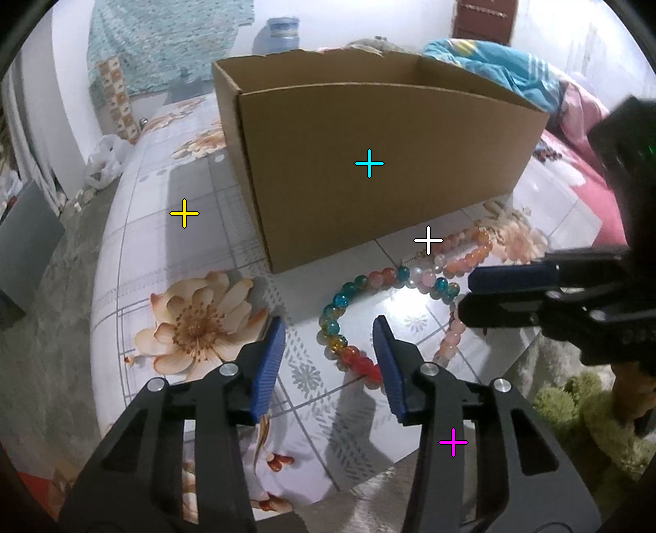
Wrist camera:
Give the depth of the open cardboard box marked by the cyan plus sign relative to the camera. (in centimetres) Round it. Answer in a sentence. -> It's roughly 13cm from the lens.
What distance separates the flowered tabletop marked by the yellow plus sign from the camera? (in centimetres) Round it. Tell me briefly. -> 20cm.
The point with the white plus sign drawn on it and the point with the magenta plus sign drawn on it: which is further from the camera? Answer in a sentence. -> Farther: the point with the white plus sign drawn on it
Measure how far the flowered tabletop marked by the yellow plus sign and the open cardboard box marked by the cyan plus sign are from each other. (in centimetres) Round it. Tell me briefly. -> About 17cm, straight-line.
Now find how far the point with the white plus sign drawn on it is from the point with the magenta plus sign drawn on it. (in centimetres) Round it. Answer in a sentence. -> They're about 16cm apart.
